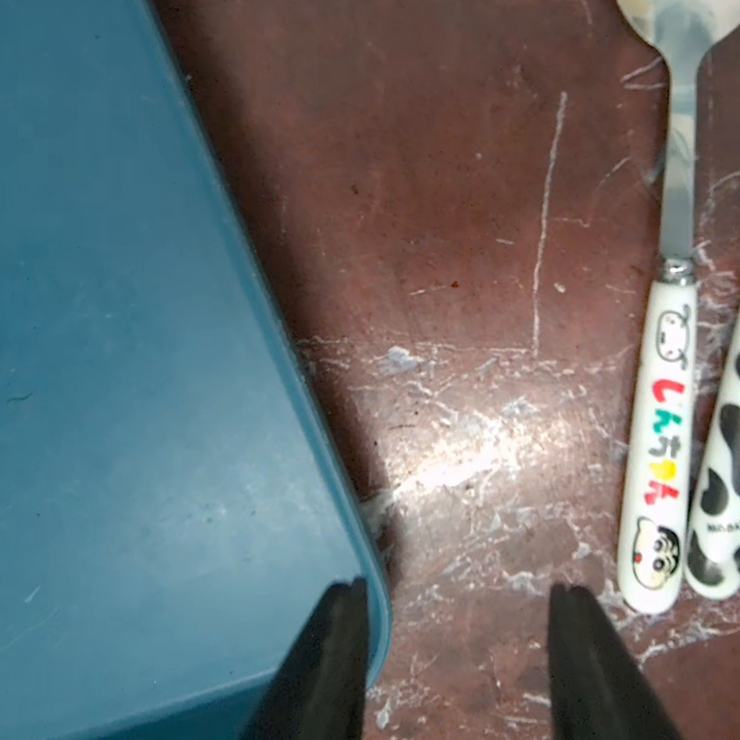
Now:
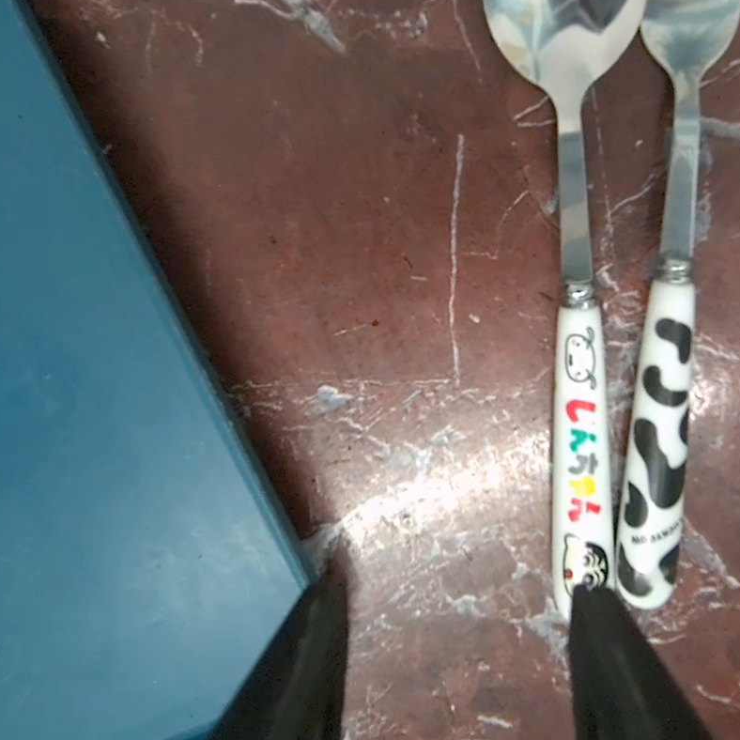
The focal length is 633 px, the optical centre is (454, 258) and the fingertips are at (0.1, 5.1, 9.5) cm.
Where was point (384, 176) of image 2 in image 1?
[478, 130]
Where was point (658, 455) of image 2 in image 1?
out of view
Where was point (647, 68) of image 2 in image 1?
out of view
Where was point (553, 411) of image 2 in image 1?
[635, 390]
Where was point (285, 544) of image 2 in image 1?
[346, 505]
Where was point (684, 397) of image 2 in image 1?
out of view
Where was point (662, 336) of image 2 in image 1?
out of view
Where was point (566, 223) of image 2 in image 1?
[669, 194]
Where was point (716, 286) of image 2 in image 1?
out of view
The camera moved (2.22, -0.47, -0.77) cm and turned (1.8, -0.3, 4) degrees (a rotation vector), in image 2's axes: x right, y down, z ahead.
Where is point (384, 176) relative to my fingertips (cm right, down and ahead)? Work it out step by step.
In image 1: (478, 130)
Lens distortion: small
With the camera's turn undone = (478, 130) rotated by (-1.8, 0.3, -4) degrees = (473, 149)
Parallax in x = 473 - 384 = 89 px
Pixels from centre = 473 - 454 = 19 px
Depth = (focal length * move right - pixels from centre * move ahead) / parallax = (633 * 2.22 - 19 * (-0.77)) / 89 = (1405.26 - (-14.63)) / 89 = 1419.89 / 89 = 16.0 cm
Right of the camera = (x - centre x) * depth / focal length = (384 - 454) * 16.0 / 633 = -1.8 cm
Down from the camera = (y - centre y) * depth / focal length = (176 - 258) * 16.0 / 633 = -2.1 cm
From the fingertips = (right, down, depth) - fingertips = (-1.8, -2.1, 16.0) - (0.1, 5.1, 9.5) = (-1.9, -7.2, 6.5) cm
Between the fingers? no
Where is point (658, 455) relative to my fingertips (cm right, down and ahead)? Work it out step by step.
In image 1: out of view, so can't triangulate
Depth by eye: about 15.6 cm
Right of the camera: about 5.0 cm
Down from the camera: about 4.5 cm
From the fingertips = (right, down, depth) - fingertips = (5.0, 4.5, 15.6) - (0.1, 5.1, 9.5) = (4.9, -0.6, 6.1) cm
Between the fingers? no
